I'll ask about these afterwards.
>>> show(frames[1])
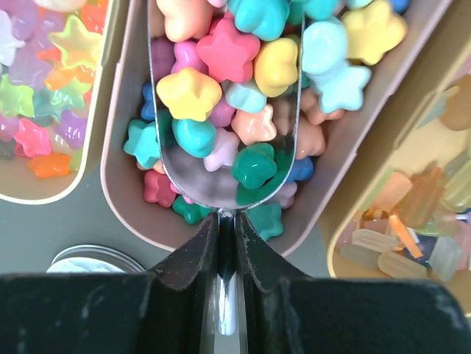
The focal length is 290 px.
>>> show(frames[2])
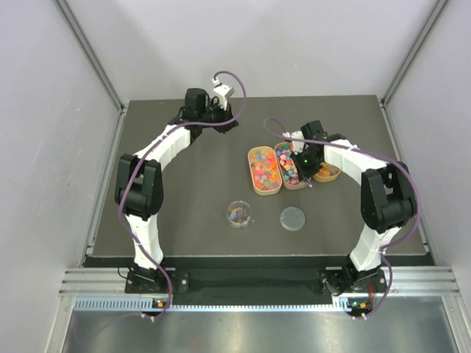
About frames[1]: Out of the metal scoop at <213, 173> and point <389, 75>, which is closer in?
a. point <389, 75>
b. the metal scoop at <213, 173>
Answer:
a. point <389, 75>
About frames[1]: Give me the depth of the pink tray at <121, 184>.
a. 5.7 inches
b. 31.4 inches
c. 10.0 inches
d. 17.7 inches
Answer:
a. 5.7 inches
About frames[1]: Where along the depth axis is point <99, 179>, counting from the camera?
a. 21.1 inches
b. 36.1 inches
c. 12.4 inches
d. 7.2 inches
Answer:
d. 7.2 inches
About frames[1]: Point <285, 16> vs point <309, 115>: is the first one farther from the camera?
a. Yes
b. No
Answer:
b. No
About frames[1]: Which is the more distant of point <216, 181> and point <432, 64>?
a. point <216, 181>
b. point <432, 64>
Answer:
a. point <216, 181>
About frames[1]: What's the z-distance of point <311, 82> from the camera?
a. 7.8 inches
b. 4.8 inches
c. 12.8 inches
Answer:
b. 4.8 inches
